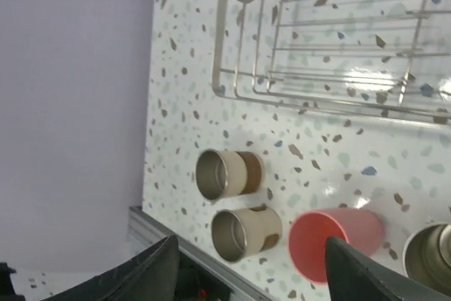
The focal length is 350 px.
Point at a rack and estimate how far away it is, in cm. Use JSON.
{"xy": [428, 58], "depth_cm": 35.7}
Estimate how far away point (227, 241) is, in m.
0.525
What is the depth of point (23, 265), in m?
0.732
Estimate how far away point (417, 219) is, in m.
0.383
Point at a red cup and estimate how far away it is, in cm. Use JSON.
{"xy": [358, 227], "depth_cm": 35.8}
